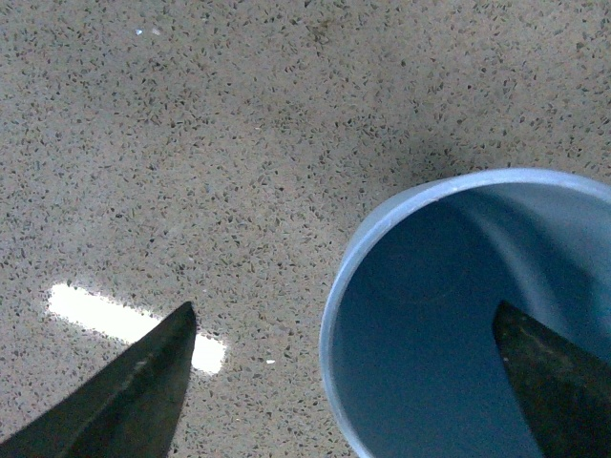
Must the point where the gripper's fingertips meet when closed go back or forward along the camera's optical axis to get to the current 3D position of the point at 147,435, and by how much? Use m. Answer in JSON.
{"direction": "back", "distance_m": 0.027}

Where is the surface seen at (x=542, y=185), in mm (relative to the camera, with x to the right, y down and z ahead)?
(47, -10, 74)

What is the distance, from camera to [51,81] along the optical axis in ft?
0.636

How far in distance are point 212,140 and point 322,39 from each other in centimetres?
7.1

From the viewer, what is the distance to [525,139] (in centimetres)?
17.3

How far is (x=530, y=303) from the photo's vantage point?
0.428ft

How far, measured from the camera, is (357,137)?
0.593 feet

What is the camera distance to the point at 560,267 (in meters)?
0.112

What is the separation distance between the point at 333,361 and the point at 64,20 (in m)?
0.214

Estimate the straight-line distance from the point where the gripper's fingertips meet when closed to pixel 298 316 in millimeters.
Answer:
93

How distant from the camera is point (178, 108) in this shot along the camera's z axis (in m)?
0.188

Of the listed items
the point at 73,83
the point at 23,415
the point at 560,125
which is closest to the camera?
the point at 560,125

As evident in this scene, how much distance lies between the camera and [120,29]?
18.8cm

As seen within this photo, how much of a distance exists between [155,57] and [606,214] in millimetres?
194

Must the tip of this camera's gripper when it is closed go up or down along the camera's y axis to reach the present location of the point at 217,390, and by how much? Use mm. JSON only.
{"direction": "down", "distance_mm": 61}

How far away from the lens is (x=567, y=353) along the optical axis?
78mm

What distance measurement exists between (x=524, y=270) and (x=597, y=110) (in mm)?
92

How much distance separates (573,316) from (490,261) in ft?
0.191

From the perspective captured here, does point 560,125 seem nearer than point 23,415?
Yes

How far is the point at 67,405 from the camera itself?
0.063m

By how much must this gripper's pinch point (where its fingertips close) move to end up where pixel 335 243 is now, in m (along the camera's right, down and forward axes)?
(0.006, -0.017, 0.085)

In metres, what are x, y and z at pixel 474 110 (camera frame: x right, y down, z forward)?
(0.078, -0.057, 0.174)

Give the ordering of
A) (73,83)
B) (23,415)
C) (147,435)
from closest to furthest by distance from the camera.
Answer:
1. (147,435)
2. (73,83)
3. (23,415)

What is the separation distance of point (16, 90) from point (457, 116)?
223mm

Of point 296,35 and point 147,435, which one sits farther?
point 296,35

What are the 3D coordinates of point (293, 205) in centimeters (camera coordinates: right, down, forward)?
(-0.6, -1.4, 18.7)

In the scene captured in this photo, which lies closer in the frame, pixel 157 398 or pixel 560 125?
pixel 157 398
